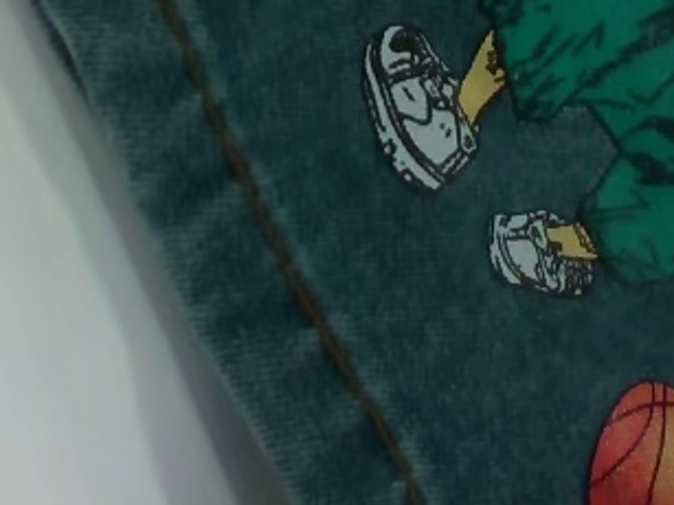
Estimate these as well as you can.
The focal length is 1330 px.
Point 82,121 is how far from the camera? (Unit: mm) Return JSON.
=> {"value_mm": 178}
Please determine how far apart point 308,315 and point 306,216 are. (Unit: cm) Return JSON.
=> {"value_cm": 1.4}
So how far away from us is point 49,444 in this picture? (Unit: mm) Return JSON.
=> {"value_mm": 172}
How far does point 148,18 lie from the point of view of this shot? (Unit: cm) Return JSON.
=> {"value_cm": 18.0}
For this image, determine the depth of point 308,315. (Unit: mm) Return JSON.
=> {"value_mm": 186}
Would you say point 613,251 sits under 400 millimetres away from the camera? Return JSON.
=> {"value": true}
